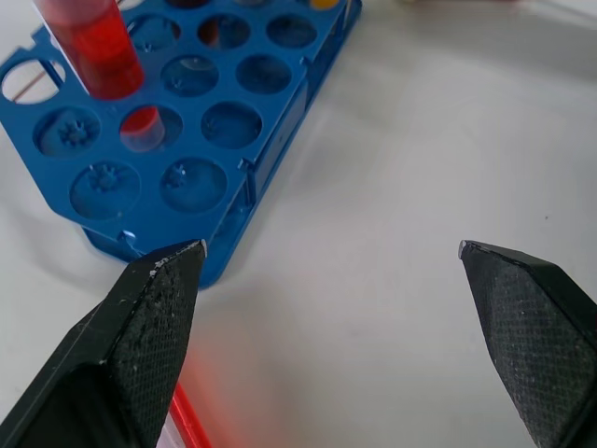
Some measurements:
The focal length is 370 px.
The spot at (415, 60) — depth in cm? 25 cm.
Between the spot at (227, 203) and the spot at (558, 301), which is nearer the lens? The spot at (558, 301).
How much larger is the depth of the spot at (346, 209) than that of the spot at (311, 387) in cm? 4 cm.
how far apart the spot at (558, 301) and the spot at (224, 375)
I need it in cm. 14 cm.
